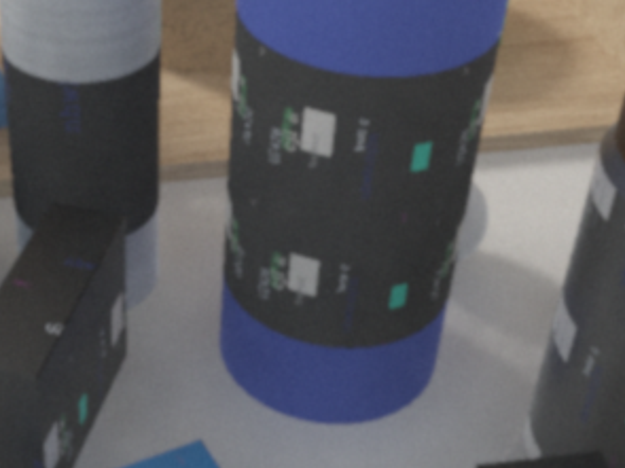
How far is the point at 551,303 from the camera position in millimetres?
563

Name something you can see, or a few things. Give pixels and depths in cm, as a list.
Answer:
- bottle (81, 5): 44.3 cm

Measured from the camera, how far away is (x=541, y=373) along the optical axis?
47.3 cm

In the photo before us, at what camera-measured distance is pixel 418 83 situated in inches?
15.96

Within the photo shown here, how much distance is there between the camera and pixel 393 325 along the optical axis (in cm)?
47.0

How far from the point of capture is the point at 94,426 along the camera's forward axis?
1.591ft

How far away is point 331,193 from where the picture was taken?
43.0 cm
